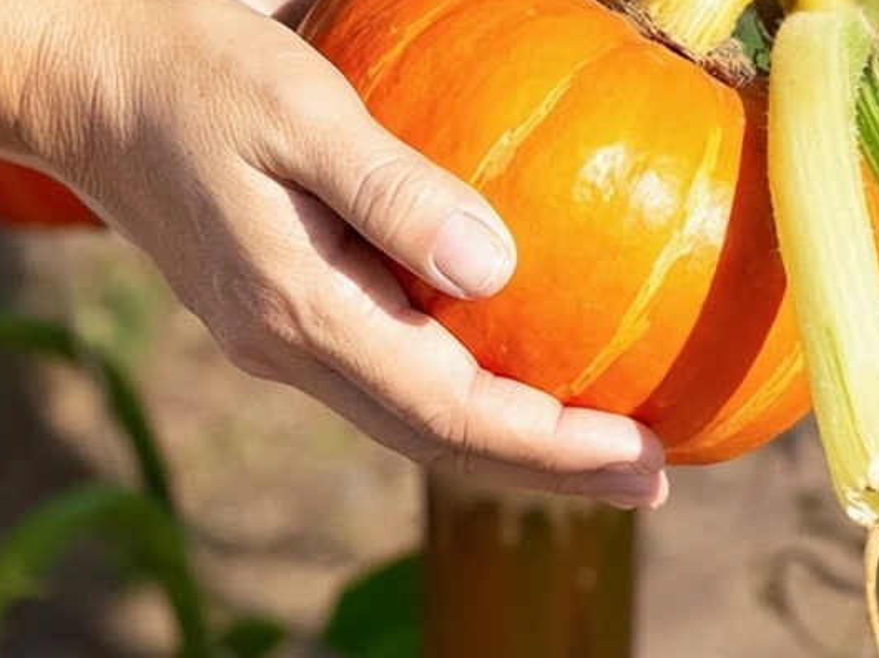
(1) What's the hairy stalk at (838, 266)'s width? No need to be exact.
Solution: 2 centimetres
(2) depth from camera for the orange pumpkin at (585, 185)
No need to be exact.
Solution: 75 centimetres
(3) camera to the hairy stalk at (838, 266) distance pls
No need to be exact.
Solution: 70 centimetres
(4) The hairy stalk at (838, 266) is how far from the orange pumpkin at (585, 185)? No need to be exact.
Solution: 7 centimetres
